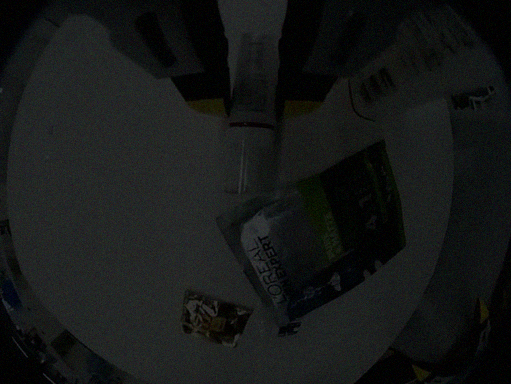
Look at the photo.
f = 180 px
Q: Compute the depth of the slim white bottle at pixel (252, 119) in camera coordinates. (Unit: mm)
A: 95
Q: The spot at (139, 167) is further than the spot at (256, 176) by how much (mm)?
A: 22
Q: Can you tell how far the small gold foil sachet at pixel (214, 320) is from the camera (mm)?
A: 134
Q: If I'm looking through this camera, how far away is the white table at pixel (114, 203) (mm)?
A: 123
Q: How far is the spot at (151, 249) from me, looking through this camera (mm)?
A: 128
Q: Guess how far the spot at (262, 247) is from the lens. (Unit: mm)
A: 129
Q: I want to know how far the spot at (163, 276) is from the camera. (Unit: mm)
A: 130
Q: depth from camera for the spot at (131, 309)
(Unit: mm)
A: 132
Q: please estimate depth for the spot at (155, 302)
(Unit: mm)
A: 132
